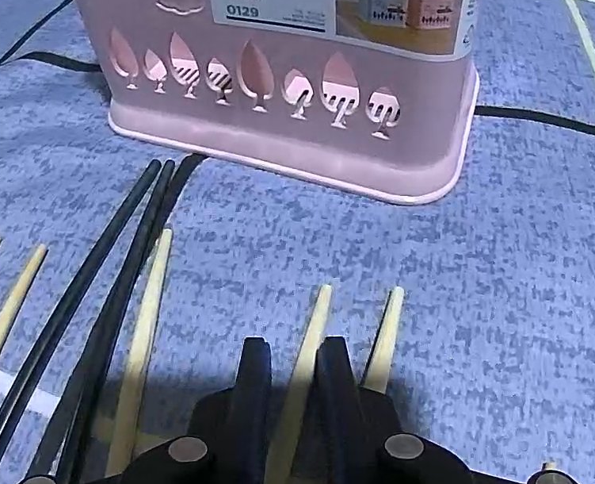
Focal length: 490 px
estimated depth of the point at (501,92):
0.191 m.
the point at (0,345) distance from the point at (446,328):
0.137 m.
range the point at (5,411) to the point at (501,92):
0.222 m.
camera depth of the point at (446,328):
0.130 m.
